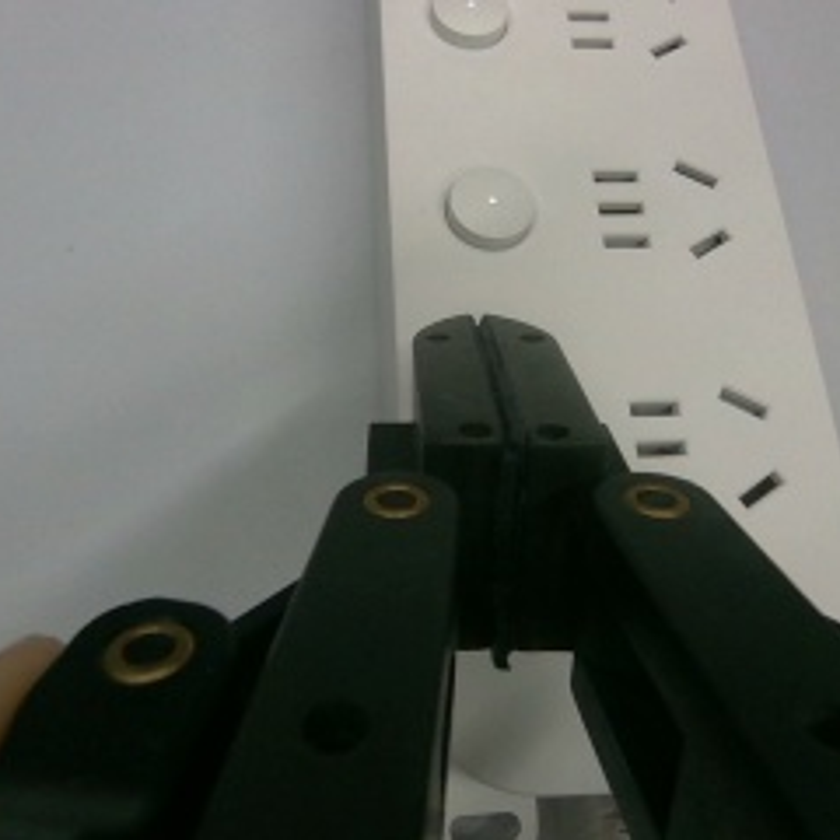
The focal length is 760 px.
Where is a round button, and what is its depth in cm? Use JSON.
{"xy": [488, 208], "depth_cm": 12.6}
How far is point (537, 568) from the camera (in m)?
0.08
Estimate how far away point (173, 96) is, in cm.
17.1
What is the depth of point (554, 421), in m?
0.08
